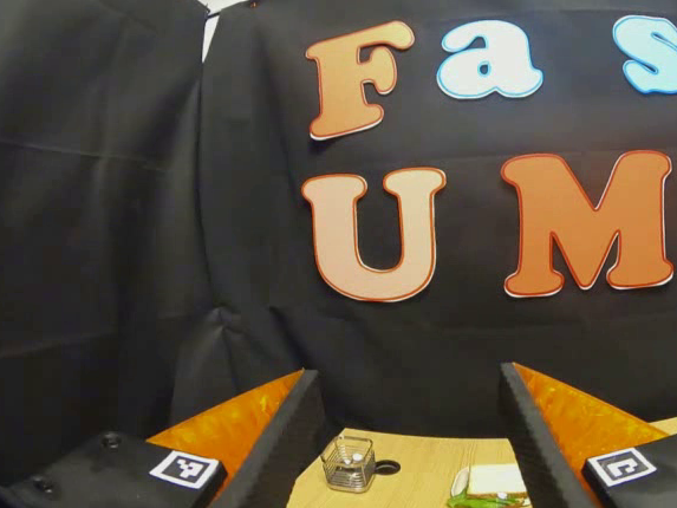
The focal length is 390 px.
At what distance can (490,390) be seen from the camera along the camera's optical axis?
688mm

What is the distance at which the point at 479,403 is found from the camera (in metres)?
0.70

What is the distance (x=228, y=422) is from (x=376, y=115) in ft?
2.34

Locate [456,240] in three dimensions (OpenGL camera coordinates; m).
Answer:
(0.216, 0.025, -0.670)

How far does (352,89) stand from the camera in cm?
72.4

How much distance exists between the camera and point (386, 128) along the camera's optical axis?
70.1 centimetres

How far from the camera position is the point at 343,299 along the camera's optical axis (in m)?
0.79

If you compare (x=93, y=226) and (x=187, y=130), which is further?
(x=187, y=130)

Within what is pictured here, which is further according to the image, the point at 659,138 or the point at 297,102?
the point at 297,102

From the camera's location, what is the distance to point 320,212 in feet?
2.56

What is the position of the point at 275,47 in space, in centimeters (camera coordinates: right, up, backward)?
(-17.9, 57.1, -80.6)

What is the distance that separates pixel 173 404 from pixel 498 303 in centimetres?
71.6

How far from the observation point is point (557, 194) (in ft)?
1.88

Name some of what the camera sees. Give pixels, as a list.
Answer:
- small glass container (349,463)

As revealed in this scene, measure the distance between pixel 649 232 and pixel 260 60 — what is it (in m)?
0.98

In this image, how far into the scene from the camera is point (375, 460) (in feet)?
2.12

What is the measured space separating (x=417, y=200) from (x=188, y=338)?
603 mm
